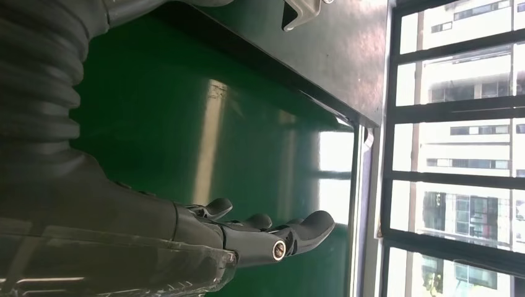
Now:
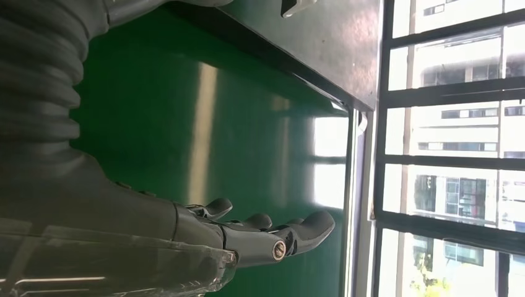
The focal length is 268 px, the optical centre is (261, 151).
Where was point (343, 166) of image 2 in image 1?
[348, 181]
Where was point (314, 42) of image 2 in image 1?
[318, 56]
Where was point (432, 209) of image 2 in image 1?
[441, 227]
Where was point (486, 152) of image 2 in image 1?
[498, 170]
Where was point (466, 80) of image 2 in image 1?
[475, 96]
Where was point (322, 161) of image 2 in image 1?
[327, 176]
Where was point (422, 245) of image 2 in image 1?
[431, 265]
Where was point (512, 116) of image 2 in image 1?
[523, 134]
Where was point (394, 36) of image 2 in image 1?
[401, 52]
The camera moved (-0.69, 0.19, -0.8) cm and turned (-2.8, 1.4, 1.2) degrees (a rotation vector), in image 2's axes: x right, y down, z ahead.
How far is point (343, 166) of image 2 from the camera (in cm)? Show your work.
Match in image 1: (348, 181)
Lens distortion: small
Without the rotation = (348, 181) rotated by (2.8, -1.4, -1.2) degrees = (341, 166)
Parallax in x = 341 - 343 = -2 px, too small to triangulate
Estimated depth ≈ 70.5 cm
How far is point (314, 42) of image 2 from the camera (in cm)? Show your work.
Match in image 1: (318, 56)
Lens distortion: small
Without the rotation = (318, 56) rotated by (2.8, -1.4, -1.2) degrees = (310, 40)
Parallax in x = 310 - 314 = -4 px, too small to triangulate
Estimated depth ≈ 45.7 cm
